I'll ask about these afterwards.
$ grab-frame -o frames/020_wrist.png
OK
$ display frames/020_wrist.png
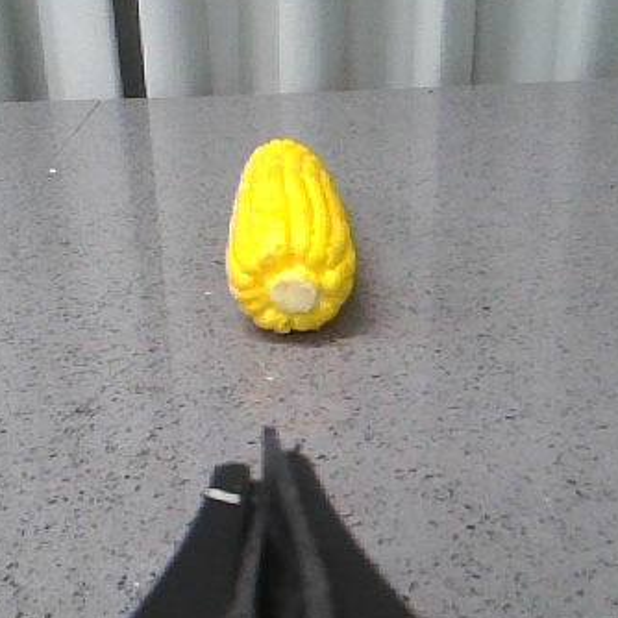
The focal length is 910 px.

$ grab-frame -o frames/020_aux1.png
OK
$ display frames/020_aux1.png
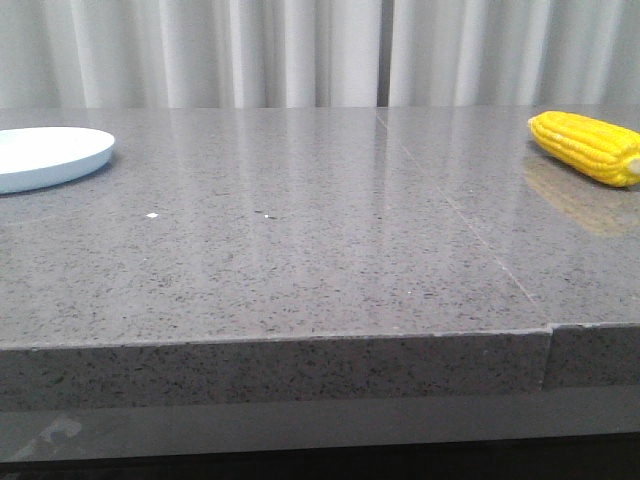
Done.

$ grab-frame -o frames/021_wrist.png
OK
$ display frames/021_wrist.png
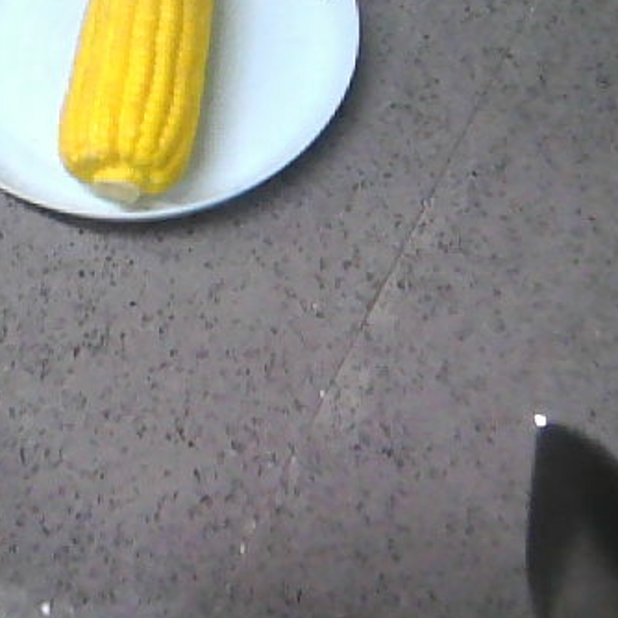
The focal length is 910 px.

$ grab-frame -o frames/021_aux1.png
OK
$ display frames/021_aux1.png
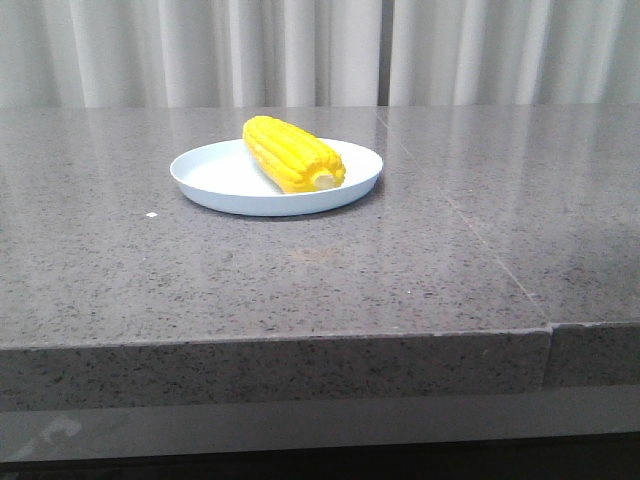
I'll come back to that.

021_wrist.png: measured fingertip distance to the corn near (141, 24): 26.5 cm
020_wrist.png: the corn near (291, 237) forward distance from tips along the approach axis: 23.3 cm
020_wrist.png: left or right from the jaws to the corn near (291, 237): right
